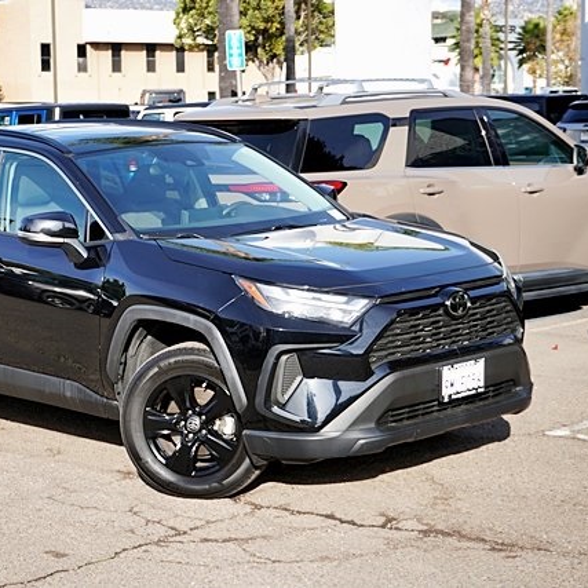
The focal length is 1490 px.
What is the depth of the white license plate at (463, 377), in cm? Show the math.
Edges: (441, 379), (485, 379)
Real span ≈ 19.9 cm
Span in pixels = 485 - 441 = 44 px
Distance from the camera = focal length * real span / span in pixels = 1490 * 19.9 / 44 = 673.9 cm
